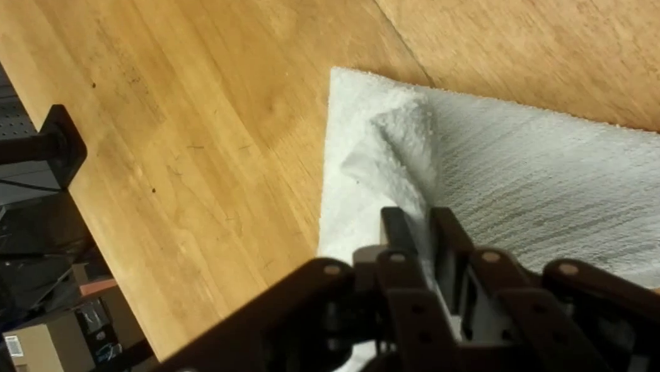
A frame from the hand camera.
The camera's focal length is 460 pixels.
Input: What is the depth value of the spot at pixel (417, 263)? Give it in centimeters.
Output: The distance between the lens and the spot at pixel (417, 263) is 12.7 cm.
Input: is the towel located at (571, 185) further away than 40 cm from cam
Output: nope
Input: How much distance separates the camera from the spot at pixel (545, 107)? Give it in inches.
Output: The camera is separated from the spot at pixel (545, 107) by 10.2 in.
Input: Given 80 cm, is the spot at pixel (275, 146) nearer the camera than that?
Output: yep
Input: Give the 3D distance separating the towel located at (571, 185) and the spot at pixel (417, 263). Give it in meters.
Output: distance from the towel located at (571, 185) to the spot at pixel (417, 263) is roughly 0.164 m
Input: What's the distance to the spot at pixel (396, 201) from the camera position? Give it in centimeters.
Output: The estimated depth of the spot at pixel (396, 201) from the camera is 18.8 cm.
